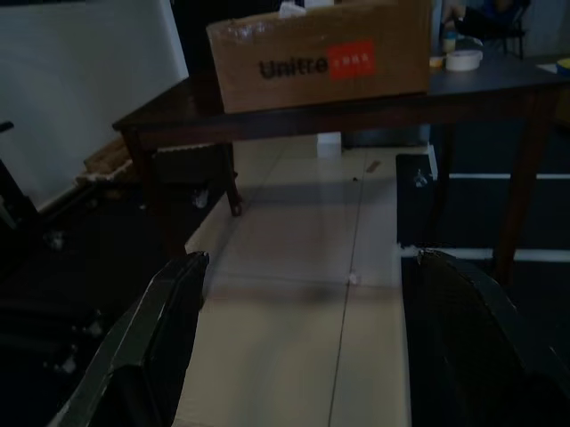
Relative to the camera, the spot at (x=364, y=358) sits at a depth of 93.8 cm.
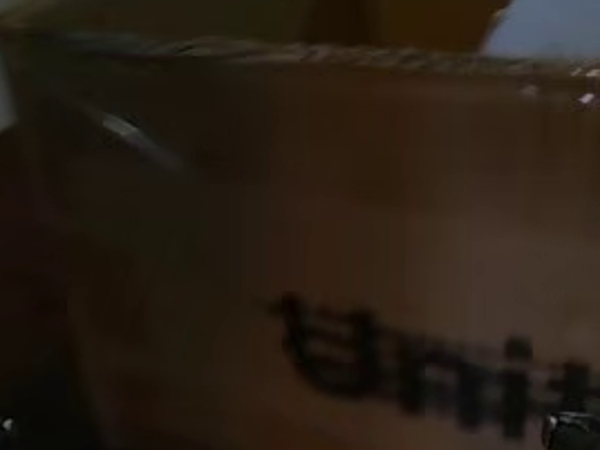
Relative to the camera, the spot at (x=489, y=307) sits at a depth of 23.8 cm.
